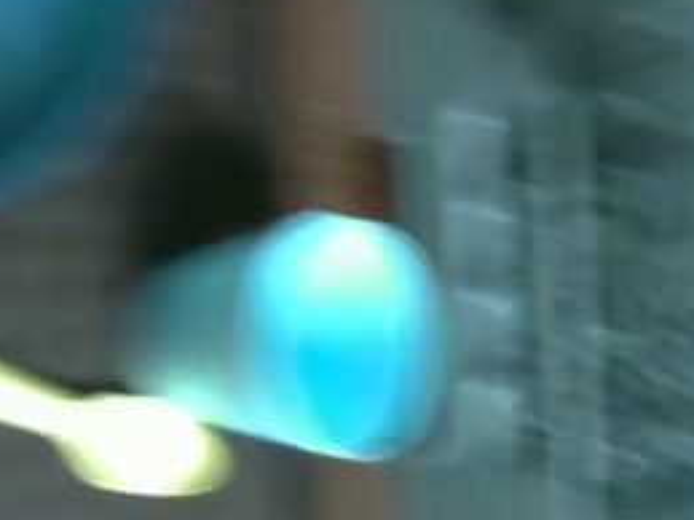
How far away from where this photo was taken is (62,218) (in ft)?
0.989

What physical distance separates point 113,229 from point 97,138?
0.109ft

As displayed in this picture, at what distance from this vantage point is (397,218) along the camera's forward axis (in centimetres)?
40.8

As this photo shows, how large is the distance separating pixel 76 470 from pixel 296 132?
0.180m

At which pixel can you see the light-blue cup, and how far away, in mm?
[312, 333], 316 mm

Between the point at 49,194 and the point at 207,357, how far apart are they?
0.273 feet

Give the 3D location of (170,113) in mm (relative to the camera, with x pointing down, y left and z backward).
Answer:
(-57, 69, -342)

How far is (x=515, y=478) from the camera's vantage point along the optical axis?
14.54 inches

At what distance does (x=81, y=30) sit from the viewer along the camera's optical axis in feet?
0.899

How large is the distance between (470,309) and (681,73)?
0.323m

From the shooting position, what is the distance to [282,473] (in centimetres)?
36.5

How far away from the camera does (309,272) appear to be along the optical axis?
306 mm

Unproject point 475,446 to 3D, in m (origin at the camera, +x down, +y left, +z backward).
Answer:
(0.082, -0.056, -0.381)

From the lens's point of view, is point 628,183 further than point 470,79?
Yes

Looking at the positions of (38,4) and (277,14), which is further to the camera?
(277,14)

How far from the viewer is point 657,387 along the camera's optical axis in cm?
57.0

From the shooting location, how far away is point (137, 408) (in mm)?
305

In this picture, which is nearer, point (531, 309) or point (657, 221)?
point (531, 309)
